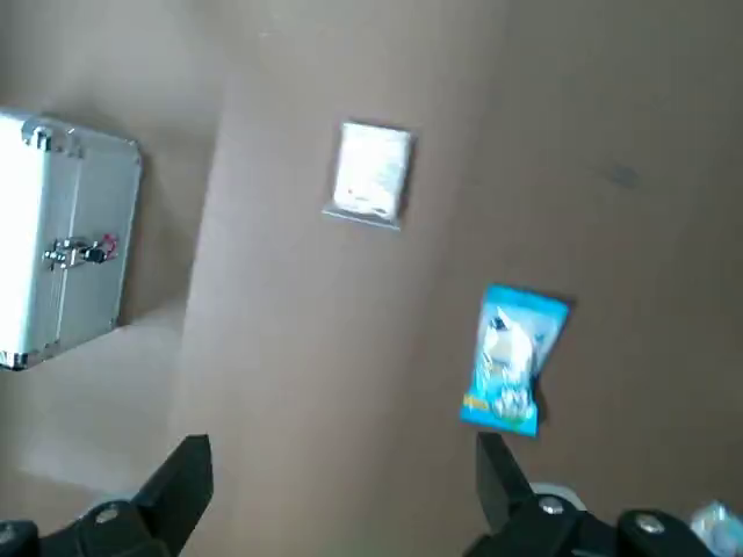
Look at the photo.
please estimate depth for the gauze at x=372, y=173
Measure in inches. 20.3 inches
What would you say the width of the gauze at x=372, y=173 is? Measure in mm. 91 millimetres
